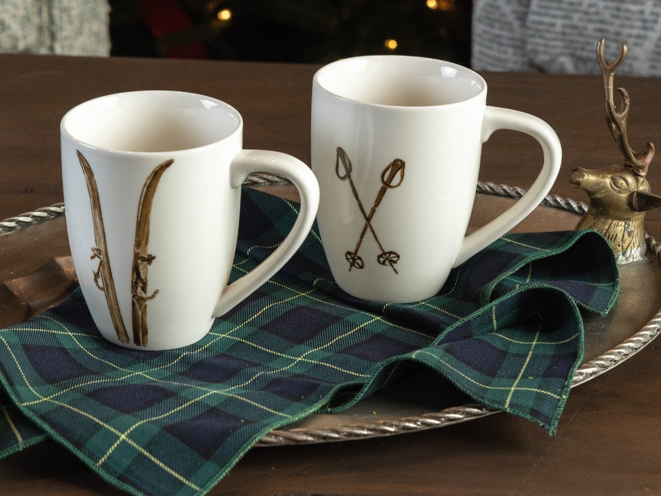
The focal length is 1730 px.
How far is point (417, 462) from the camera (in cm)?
78.1
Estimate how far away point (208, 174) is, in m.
0.812
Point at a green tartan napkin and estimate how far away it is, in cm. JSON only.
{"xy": [268, 360], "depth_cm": 83.9}
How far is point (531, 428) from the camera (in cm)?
80.6
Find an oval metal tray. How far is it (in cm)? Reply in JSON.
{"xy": [45, 277], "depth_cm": 91.2}
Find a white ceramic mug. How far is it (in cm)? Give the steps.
Location: (165, 213)
Edge pixels: (157, 90), (171, 348)
Size in pixels = √((171 − 157)² + (348 − 90)²) = 258 px
Actual size ≈ 12.3 cm
Depth = focal length × actual size ÷ size in pixels = 1730 × 12.3 ÷ 258 = 82.5 cm
